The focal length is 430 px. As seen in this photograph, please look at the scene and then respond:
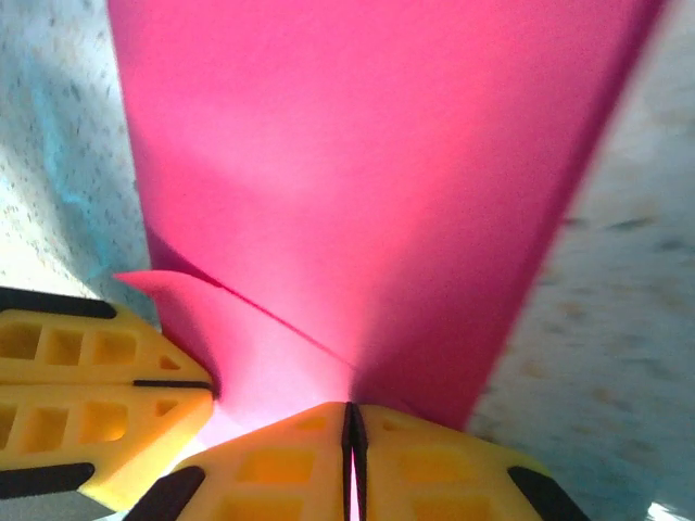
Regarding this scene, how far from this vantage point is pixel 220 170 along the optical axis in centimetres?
8.8

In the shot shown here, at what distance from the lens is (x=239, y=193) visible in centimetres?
8.8

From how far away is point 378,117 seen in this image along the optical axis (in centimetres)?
6.1

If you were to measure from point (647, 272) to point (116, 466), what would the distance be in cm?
11.5

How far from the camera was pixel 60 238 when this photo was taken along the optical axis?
0.546ft

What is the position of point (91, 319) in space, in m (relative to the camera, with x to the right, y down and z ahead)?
(-0.074, 0.016, 0.122)

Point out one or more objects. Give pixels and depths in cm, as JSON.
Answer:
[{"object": "sheet", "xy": [358, 163], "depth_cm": 6.7}]

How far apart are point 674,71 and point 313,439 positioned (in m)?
0.068

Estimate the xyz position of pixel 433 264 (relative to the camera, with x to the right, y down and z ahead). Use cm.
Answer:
(1.3, 0.0, 6.6)

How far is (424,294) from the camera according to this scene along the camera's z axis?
6.9cm

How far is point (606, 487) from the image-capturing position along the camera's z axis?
0.207 feet

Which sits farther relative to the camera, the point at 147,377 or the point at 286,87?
the point at 147,377

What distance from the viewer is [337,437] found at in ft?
0.235

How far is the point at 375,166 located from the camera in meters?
0.065

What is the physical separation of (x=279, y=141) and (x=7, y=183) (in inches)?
6.69

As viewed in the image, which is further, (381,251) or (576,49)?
(381,251)

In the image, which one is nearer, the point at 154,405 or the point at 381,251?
the point at 381,251

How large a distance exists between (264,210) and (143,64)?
42mm
